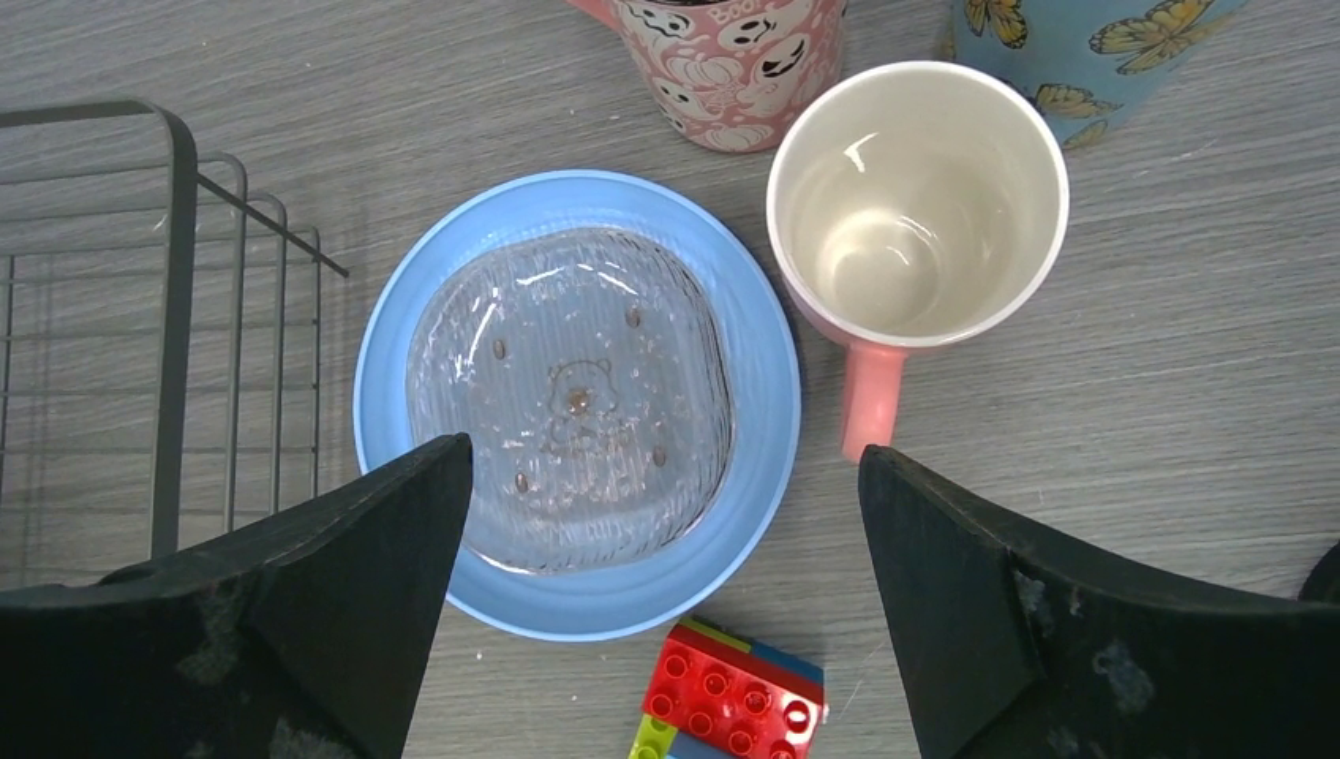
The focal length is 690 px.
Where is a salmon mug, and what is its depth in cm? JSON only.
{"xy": [918, 185], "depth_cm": 25.7}
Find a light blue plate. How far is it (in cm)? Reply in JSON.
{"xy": [598, 604], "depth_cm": 28.5}
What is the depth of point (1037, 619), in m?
0.079
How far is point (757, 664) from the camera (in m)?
0.267
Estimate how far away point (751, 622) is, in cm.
29.4
